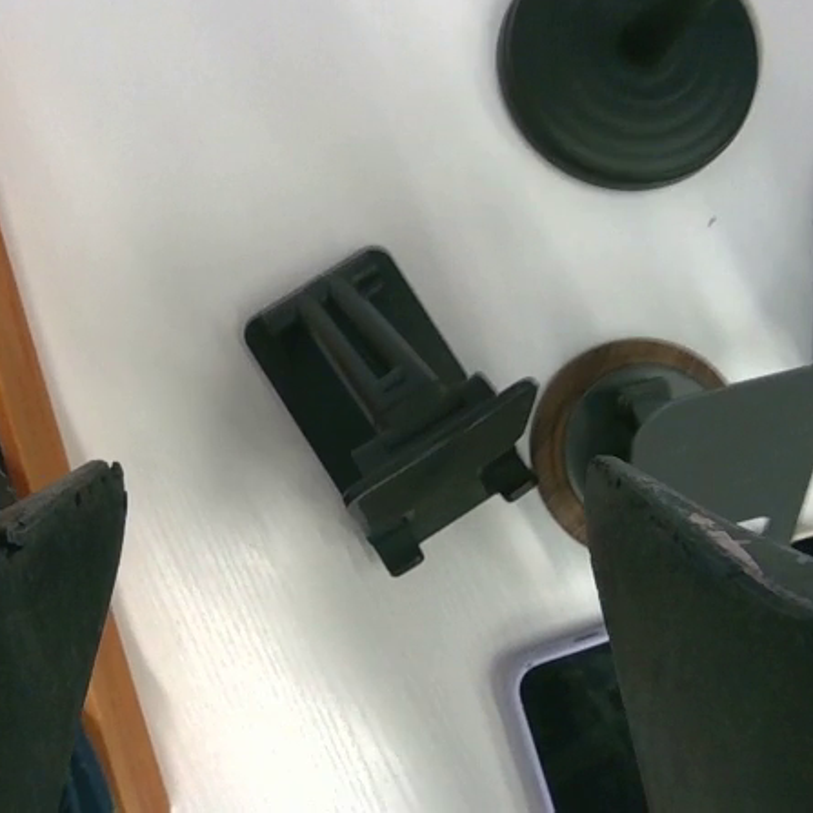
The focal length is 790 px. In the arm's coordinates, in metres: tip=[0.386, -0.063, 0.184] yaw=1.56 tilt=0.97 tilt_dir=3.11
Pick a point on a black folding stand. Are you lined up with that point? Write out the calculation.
Black folding stand: pixel (411, 430)
Where the gripper would land if lowered vertically: (350, 466)
Error right in the image ≈ 0.019 m
Error up in the image ≈ 0.011 m
Image right, in the arm's axes = (cos(yaw), sin(yaw)) = (cos(1.56), sin(1.56)) = (0.011, 1.000)
Image up, in the arm's axes = (-sin(yaw), cos(yaw)) = (-1.000, 0.011)
Move = error right × image right + error up × image up = 0.019 × (0.011, 1.000) + 0.011 × (-1.000, 0.011) = (-0.011, 0.019) m
Target = tip + move = (0.386, -0.063) + (-0.011, 0.019) = (0.375, -0.044) m
Length of the move = √((-0.011)² + 0.019²) = 0.022 m
Lined up (within 0.02 m)? 0.022 ≥ 0.02, so no
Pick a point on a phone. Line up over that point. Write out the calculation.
Phone: pixel (568, 704)
Where the gripper would land if lowered vertically: (350, 466)
Error right in the image ≈ 0.087 m
Error up in the image ≈ -0.098 m
Image right, in the arm's axes = (cos(yaw), sin(yaw)) = (cos(1.56), sin(1.56)) = (0.011, 1.000)
Image up, in the arm's axes = (-sin(yaw), cos(yaw)) = (-1.000, 0.011)
Move = error right × image right + error up × image up = 0.087 × (0.011, 1.000) + (-0.098) × (-1.000, 0.011) = (0.099, 0.086) m
Target = tip + move = (0.386, -0.063) + (0.099, 0.086) = (0.485, 0.023) m
Length of the move = √(0.099² + 0.086²) = 0.131 m
Lined up before the move (within 0.02 m)? 0.131 ≥ 0.02, so no
